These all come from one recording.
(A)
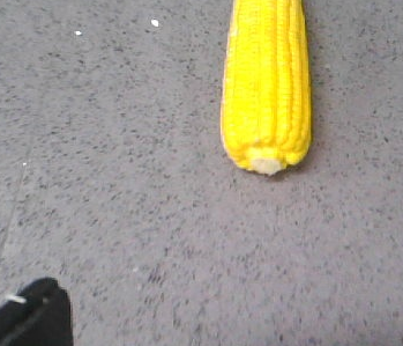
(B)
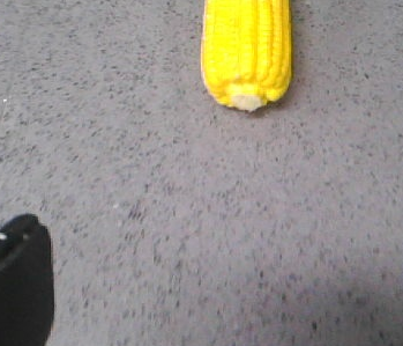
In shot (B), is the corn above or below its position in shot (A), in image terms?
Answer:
above
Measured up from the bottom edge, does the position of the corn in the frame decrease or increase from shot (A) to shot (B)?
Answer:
increase
